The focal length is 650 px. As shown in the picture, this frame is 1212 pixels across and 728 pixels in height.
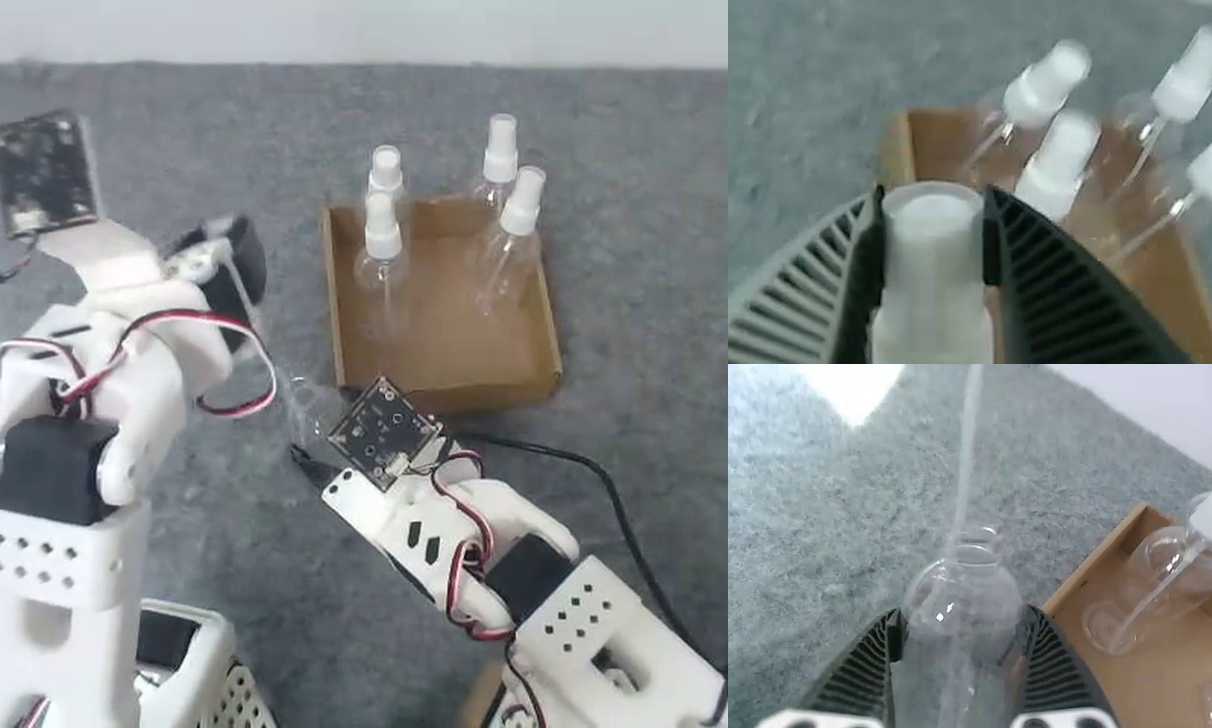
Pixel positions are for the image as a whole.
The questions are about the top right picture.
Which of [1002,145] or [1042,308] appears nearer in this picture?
[1042,308]

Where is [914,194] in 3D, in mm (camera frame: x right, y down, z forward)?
(-11, 3, 134)

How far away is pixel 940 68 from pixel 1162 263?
7.31 inches

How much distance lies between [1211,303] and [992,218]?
284 mm

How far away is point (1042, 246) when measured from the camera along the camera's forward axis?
11.4 cm

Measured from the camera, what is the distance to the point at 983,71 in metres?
0.443

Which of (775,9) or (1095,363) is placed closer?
(1095,363)

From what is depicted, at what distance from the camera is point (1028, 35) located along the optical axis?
472 millimetres

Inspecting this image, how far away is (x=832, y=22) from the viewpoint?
16.40 inches

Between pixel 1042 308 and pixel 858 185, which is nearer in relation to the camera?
pixel 1042 308

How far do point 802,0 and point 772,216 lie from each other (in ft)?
0.528

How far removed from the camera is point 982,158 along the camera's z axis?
383mm

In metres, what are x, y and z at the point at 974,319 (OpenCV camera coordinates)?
(0.001, 0.028, 0.136)

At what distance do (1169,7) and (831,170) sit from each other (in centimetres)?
32.4

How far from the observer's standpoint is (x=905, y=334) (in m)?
0.134

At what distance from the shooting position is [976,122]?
1.223ft

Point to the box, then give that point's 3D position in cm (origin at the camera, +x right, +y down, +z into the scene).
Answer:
(899, 143), at (-3.8, -2.0, 35.1)

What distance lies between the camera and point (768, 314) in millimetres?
98
